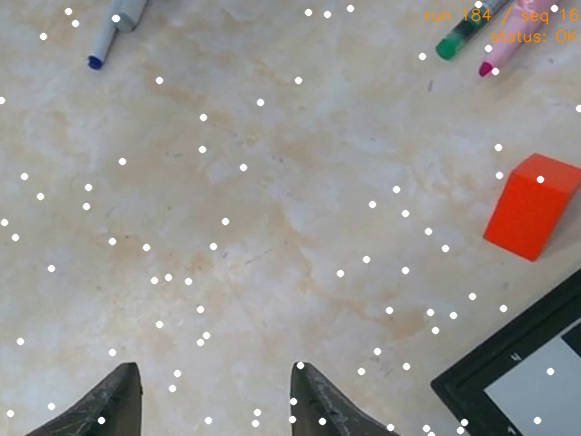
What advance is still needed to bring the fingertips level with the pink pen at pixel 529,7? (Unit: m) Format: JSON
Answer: {"answer_m": 0.20}
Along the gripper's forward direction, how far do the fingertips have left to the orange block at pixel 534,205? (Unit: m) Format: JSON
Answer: {"answer_m": 0.11}
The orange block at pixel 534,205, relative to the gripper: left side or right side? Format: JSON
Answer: {"answer": "right"}
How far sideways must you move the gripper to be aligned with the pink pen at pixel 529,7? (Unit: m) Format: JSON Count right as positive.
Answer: {"right_m": 0.15}
